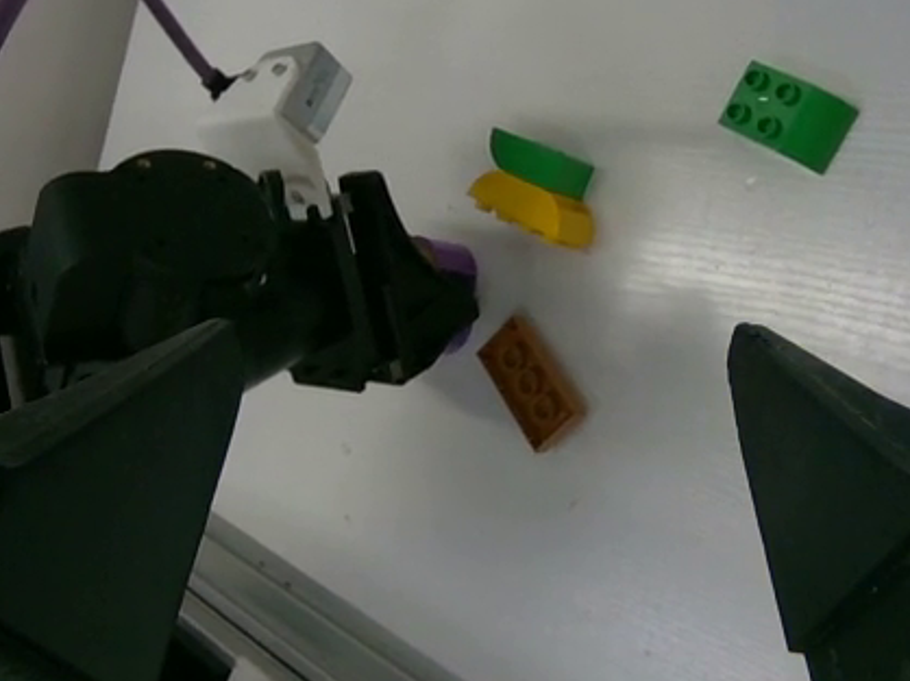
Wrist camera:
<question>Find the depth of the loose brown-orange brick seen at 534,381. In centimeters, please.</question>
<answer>Roughly 42.8 cm.</answer>
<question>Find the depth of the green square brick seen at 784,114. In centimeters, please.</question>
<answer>Roughly 36.2 cm.</answer>
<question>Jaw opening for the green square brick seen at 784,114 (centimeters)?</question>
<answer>The green square brick seen at 784,114: about 3.1 cm.</answer>
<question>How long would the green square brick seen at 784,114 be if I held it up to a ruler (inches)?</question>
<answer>About 2.0 in.</answer>
